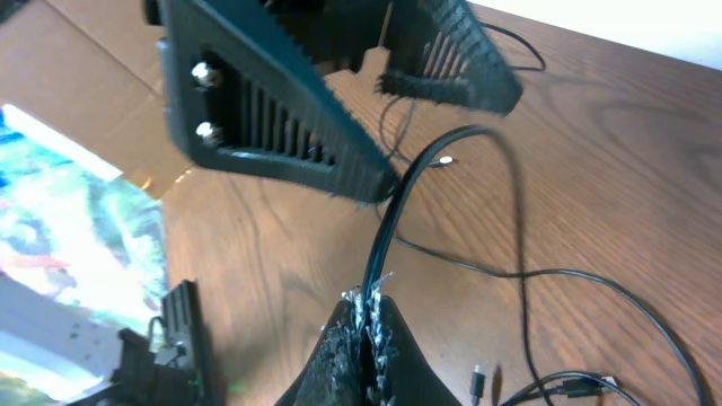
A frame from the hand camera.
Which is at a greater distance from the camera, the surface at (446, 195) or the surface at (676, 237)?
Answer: I think the surface at (446, 195).
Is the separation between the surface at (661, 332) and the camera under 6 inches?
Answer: No
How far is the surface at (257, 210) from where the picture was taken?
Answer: I'd estimate 27.1 inches.
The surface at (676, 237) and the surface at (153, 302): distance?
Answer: Somewhere around 47.6 inches.
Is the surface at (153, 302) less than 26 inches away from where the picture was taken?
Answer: No
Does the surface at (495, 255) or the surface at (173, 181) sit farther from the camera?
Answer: The surface at (173, 181).
